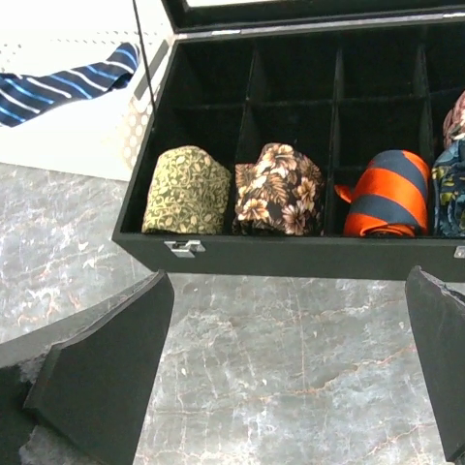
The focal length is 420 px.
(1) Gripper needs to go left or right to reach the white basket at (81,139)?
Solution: Easy: left.
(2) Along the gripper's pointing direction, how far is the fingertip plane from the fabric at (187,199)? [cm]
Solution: The fabric at (187,199): 15 cm.
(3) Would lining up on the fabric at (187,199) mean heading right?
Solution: No
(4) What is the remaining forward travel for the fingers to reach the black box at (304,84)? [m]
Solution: 0.35 m forward.
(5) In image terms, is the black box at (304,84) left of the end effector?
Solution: No
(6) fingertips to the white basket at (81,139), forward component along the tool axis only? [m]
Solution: 0.24 m from the fingertips.
